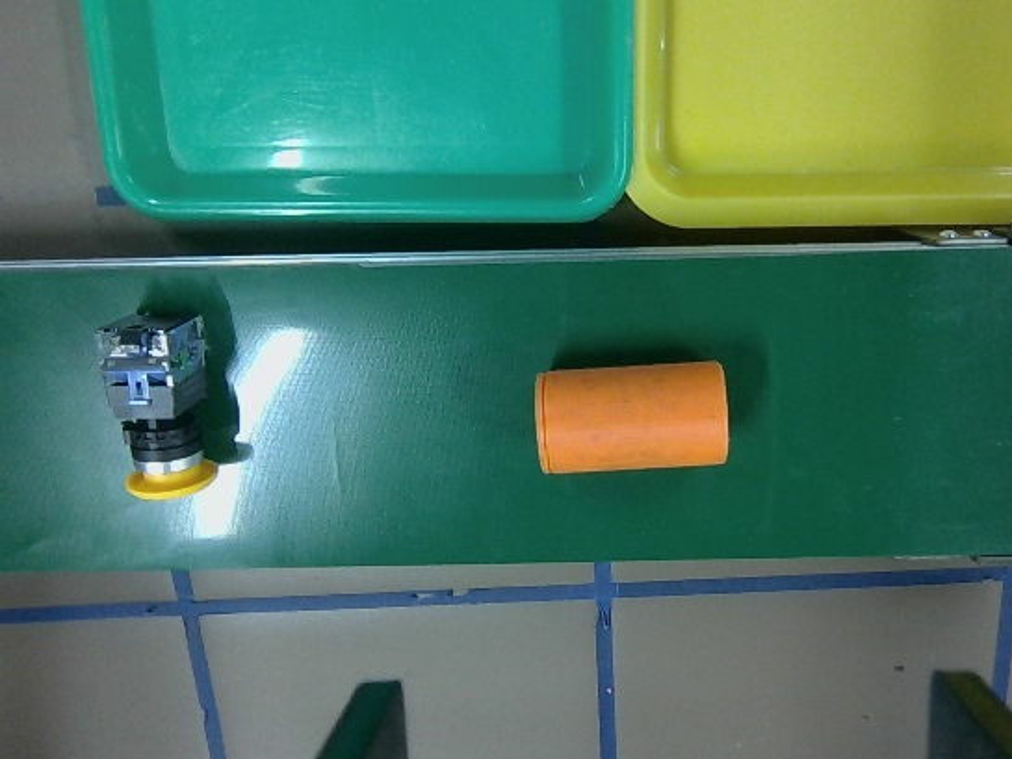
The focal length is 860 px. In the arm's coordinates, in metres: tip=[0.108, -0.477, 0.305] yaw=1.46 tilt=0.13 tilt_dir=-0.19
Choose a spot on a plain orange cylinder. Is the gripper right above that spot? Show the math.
Plain orange cylinder: at (650, 414)
Spot straight below the gripper: (630, 401)
Error right in the image ≈ 0.009 m
Error up in the image ≈ -0.005 m
Image right, in the arm's axes = (cos(yaw), sin(yaw)) = (cos(1.46), sin(1.46)) = (0.111, 0.994)
Image up, in the arm's axes = (-sin(yaw), cos(yaw)) = (-0.994, 0.111)
Move = error right × image right + error up × image up = 0.009 × (0.111, 0.994) + (-0.005) × (-0.994, 0.111) = (0.006, 0.008) m
New position = tip + move = (0.108, -0.477) + (0.006, 0.008) = (0.114, -0.469) m
Length of the move = √(0.006² + 0.008²) = 0.010 m
Lined up (within 0.02 m)? 0.010 < 0.02, so yes
